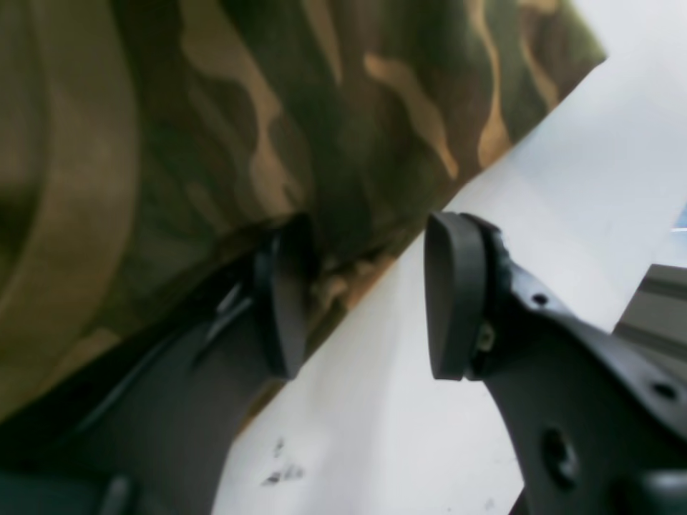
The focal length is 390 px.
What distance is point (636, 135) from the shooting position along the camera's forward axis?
16.5cm

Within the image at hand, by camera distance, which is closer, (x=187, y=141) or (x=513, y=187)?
(x=187, y=141)

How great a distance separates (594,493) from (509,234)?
0.114m

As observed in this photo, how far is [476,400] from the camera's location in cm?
14.7

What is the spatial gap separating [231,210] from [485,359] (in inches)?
3.03

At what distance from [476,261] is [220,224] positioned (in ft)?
0.226

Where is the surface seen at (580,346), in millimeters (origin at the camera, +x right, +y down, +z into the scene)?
(40, 15, 62)

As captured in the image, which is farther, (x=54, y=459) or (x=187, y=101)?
(x=187, y=101)

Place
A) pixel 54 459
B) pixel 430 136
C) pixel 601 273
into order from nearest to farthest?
pixel 54 459 < pixel 430 136 < pixel 601 273

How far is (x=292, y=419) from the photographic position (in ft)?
0.457

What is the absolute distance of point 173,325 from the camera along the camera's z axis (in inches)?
3.03

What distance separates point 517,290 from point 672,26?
0.584ft

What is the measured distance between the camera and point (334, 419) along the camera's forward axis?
0.141m

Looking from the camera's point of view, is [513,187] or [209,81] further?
[513,187]

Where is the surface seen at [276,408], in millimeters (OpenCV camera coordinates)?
(-23, 53, 138)

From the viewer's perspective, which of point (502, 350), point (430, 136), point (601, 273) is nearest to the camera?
point (502, 350)

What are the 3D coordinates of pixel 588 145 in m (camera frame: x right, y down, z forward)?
(0.107, -0.049, 0.160)

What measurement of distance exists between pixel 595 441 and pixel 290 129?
101mm

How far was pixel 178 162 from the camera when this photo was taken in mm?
106

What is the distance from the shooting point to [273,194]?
113mm

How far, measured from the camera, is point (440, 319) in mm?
92

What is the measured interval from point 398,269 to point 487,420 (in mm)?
74

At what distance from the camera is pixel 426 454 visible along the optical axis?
5.77 inches
